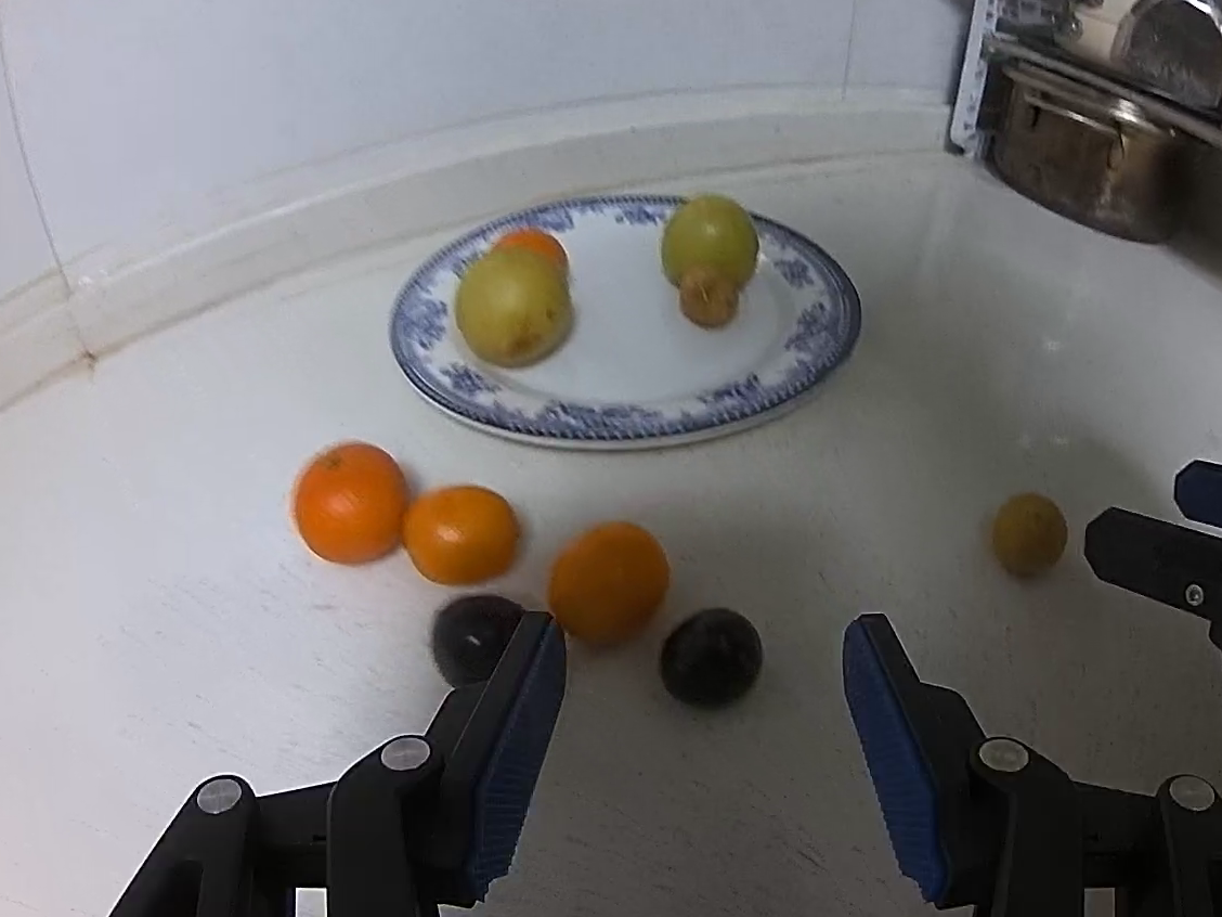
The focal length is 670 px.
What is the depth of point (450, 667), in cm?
15.7
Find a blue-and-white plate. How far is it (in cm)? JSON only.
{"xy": [810, 363], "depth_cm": 26.4}
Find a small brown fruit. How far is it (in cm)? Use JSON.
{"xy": [710, 295], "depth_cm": 28.5}
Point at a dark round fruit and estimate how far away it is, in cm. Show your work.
Pixel: (710, 656)
Endpoints: (674, 698), (750, 621)
Apparent size = sqrt((750 - 674)^2 + (698 - 621)^2) = 108 px
True size ≈ 2.8 cm
Distance from the camera = focal length * true size / apparent size = 670 * 2.8 / 108 = 17.4 cm
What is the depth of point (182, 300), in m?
0.30
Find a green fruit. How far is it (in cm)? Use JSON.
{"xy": [710, 239], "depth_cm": 29.8}
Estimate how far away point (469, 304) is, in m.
0.25
